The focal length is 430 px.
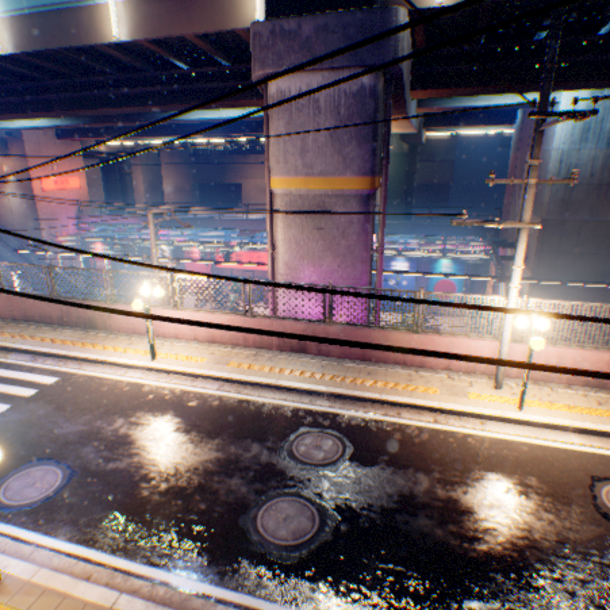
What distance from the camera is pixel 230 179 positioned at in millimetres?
58270

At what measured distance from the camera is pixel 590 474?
27.6ft

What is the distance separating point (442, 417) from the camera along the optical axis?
10.3 m

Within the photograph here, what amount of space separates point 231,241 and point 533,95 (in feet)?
82.1

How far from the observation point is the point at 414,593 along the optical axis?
19.7ft

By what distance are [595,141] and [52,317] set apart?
23.0 metres

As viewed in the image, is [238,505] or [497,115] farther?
[497,115]

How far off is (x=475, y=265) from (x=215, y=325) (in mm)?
30905

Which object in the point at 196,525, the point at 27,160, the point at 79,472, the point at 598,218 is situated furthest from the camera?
the point at 27,160

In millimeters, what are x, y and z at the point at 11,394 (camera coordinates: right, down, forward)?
(-7816, 2382, 11185)

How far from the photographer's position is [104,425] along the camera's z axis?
387 inches

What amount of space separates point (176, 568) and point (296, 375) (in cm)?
614

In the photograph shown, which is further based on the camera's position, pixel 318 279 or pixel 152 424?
pixel 318 279

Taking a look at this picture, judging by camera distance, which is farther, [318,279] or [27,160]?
[27,160]

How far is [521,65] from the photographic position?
14.2 m

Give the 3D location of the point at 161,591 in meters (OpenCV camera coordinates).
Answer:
(-2.02, 4.04, 5.92)

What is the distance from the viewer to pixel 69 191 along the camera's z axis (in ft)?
133

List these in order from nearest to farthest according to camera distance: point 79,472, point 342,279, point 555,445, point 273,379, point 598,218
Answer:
point 79,472
point 555,445
point 273,379
point 342,279
point 598,218

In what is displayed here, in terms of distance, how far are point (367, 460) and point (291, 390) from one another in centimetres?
318

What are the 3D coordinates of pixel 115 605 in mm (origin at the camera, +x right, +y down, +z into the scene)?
(-2501, 3960, 5513)

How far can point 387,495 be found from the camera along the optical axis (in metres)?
7.79

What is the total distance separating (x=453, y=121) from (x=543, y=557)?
2935 cm

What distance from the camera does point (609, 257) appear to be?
2013cm
